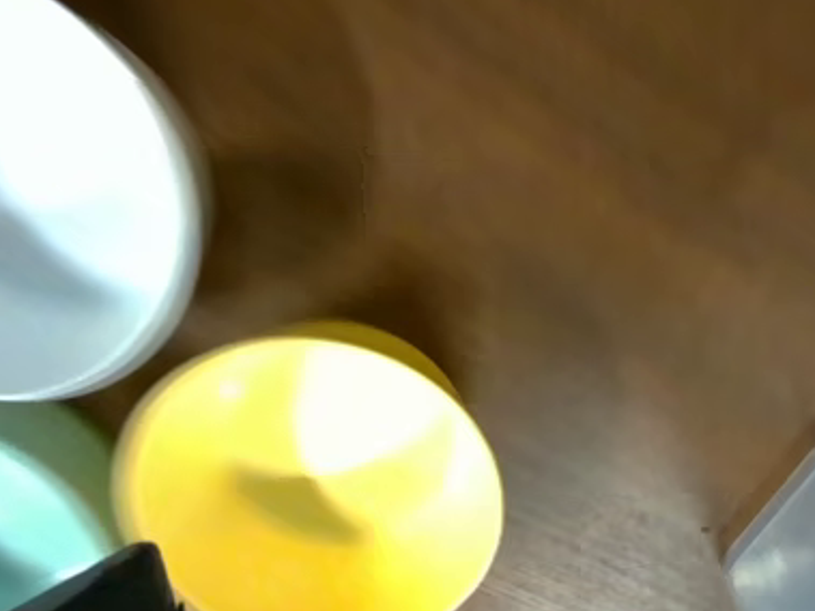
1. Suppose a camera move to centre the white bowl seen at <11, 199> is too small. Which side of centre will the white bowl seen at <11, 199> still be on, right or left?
Left.
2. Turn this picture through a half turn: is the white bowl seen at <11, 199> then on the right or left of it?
Right.
